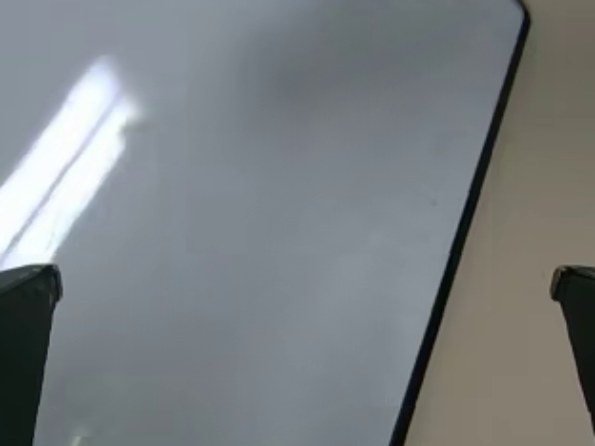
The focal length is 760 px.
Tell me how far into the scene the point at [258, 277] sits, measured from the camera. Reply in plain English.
The distance from the camera to the point at [258, 277] is 8.7 in.
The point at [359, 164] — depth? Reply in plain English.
The range from the camera to the point at [359, 164] is 10.1 in.
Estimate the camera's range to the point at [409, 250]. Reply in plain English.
In camera coordinates, the point at [409, 250] has a depth of 10.0 in.
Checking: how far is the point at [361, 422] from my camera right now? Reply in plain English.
In camera coordinates, the point at [361, 422] has a depth of 8.6 in.
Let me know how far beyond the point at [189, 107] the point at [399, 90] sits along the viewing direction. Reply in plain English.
The depth gap between the point at [189, 107] and the farther point at [399, 90] is 1.8 in.
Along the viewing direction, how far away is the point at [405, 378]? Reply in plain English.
The distance between the lens and the point at [405, 378] is 9.2 in.
